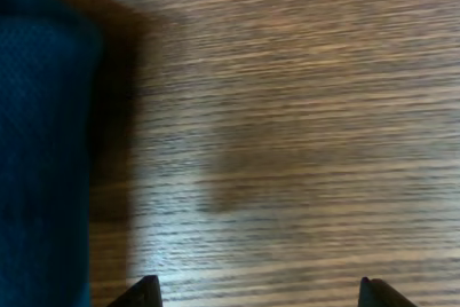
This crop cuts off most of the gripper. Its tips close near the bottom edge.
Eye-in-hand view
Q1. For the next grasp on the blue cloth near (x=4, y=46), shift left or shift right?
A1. The answer is left.

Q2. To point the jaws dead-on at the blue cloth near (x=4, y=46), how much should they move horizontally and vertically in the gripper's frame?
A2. It's 0.056 m left and 0.060 m up in the gripper's frame.

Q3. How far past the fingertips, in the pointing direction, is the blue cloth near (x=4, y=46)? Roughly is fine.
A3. I'd say 1 centimetre.

